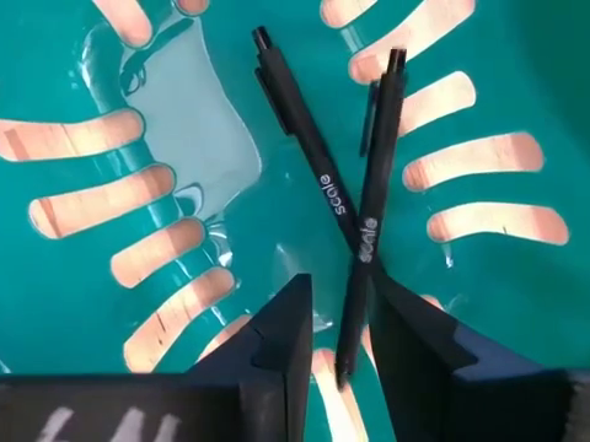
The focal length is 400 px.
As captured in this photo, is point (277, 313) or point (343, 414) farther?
point (343, 414)

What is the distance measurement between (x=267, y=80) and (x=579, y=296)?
0.458 ft

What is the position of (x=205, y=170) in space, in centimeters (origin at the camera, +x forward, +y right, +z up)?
(17.9, -4.0, 2.3)

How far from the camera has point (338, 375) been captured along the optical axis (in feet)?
0.62

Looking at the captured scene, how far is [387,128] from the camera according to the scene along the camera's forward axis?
15.5 centimetres

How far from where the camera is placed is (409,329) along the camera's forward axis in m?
0.07

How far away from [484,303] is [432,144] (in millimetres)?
72

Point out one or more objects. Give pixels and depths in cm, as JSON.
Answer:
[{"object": "teal basket", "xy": [90, 264], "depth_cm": 13.5}]

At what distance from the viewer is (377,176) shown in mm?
158

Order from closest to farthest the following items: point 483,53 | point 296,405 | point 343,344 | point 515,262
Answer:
point 296,405, point 483,53, point 515,262, point 343,344

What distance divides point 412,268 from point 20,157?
0.16 m

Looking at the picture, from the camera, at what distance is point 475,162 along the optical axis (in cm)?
15.5

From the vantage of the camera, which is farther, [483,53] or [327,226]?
[327,226]

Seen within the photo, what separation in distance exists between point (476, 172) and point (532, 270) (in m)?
0.04

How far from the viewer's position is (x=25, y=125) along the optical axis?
13.2 centimetres

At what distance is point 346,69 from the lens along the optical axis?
0.17 m

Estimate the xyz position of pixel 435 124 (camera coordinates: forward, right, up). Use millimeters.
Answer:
(164, 59, 40)

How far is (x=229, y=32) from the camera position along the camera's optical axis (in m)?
0.17
